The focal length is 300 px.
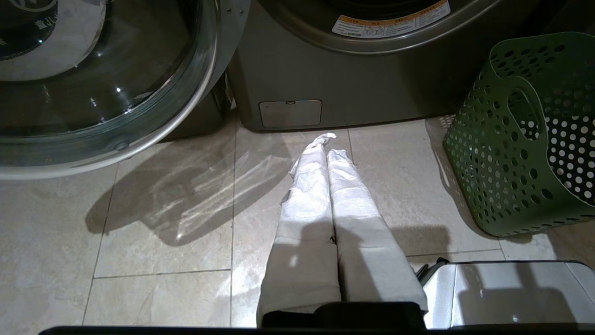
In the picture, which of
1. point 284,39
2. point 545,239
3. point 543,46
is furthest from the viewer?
point 545,239

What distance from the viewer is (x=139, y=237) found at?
667mm

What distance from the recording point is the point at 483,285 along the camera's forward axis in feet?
1.55

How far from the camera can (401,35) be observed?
1.916 ft

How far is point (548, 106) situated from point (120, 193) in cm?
100.7

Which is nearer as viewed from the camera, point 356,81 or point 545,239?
point 356,81

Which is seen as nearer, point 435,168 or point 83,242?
point 83,242

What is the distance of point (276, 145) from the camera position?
81.2cm

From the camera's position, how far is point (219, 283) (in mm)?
641

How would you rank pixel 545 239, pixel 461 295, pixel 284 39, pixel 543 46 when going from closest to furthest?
1. pixel 461 295
2. pixel 284 39
3. pixel 543 46
4. pixel 545 239

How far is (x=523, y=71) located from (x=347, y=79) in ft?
1.25

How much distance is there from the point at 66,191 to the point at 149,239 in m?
0.23

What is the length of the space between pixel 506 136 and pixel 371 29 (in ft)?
1.14

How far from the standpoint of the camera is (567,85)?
2.115 feet

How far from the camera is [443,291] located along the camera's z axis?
1.540 ft

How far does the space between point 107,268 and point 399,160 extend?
2.439ft

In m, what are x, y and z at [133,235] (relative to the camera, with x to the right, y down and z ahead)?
(-0.360, 0.138, 0.669)

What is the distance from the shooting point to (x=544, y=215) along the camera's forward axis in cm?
54.5

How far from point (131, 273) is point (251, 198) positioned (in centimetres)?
29.8

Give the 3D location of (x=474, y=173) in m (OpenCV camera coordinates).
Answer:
(0.432, 0.001, 0.734)

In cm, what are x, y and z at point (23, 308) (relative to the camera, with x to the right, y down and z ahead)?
(-52.4, 25.9, 58.3)

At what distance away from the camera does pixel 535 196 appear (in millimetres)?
554
